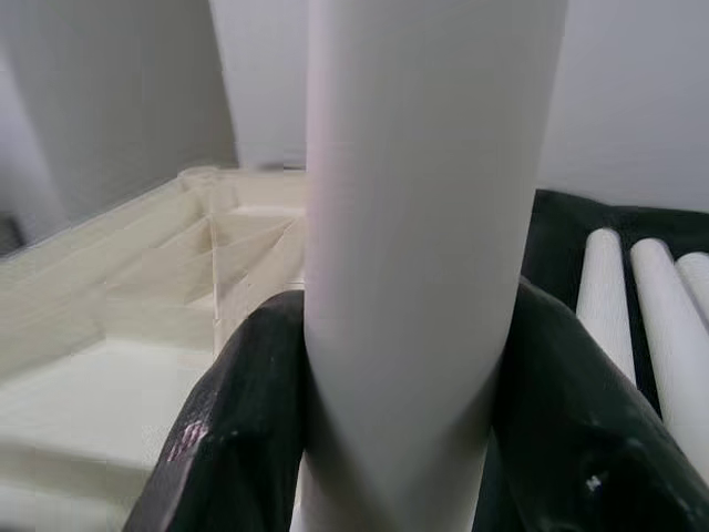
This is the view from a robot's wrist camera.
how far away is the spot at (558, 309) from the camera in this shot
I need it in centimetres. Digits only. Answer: 7.0
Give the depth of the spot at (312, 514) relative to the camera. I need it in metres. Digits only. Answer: 0.078
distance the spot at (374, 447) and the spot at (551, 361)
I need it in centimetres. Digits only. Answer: 2.8
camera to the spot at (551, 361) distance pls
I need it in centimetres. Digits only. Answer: 6.2
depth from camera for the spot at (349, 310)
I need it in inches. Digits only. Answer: 2.5
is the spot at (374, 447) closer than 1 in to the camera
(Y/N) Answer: N.
